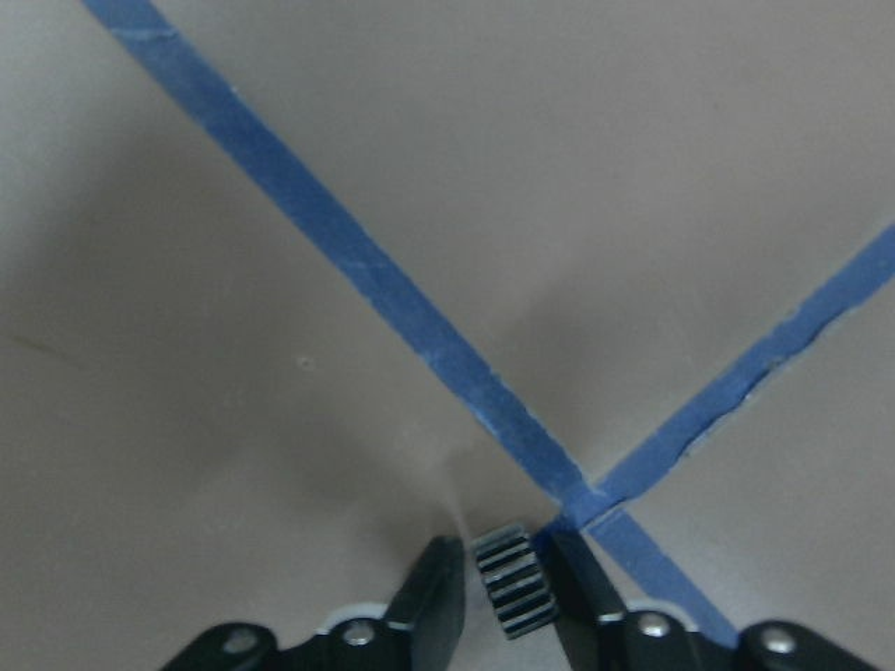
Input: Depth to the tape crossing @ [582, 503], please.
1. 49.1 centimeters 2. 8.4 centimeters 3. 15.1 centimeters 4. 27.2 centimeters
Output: 3. 15.1 centimeters
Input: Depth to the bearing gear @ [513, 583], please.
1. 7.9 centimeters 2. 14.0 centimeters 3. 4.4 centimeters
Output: 2. 14.0 centimeters
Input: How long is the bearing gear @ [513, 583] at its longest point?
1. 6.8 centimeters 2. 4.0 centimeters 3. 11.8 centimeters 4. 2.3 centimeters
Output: 4. 2.3 centimeters
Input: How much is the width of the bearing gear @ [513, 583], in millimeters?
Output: 13 millimeters.
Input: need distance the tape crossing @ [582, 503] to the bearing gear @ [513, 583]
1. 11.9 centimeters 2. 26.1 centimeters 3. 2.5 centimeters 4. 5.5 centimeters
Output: 3. 2.5 centimeters
